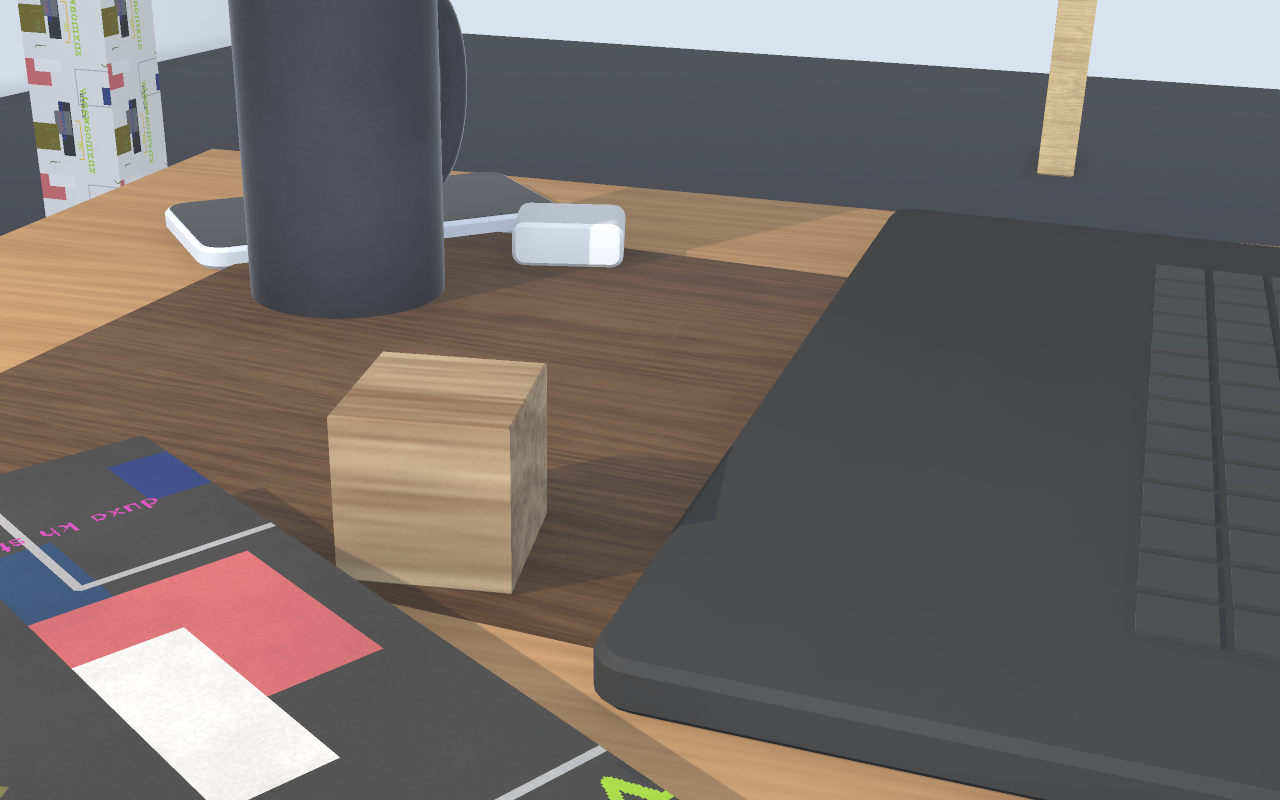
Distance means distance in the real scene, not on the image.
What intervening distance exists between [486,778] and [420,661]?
0.036 metres

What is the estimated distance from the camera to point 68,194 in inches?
87.37

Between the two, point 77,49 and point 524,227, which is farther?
point 77,49

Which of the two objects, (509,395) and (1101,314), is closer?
(509,395)

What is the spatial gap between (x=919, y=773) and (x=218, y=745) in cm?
12.3

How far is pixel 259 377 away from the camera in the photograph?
44.0 cm

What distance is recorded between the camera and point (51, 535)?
1.001 ft

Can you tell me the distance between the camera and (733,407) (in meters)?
0.427

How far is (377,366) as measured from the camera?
34.3 cm

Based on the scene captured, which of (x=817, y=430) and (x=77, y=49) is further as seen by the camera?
(x=77, y=49)

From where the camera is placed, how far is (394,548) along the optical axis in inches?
12.83

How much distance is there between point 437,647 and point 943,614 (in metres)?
0.104

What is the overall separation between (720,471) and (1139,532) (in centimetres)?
9.7

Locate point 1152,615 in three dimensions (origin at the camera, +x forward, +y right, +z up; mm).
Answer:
(303, 104, -44)

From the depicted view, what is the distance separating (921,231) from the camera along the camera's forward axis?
22.22 inches

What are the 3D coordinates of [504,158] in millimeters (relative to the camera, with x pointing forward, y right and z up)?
(3459, -312, 556)

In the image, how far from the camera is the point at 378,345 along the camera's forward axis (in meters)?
0.467
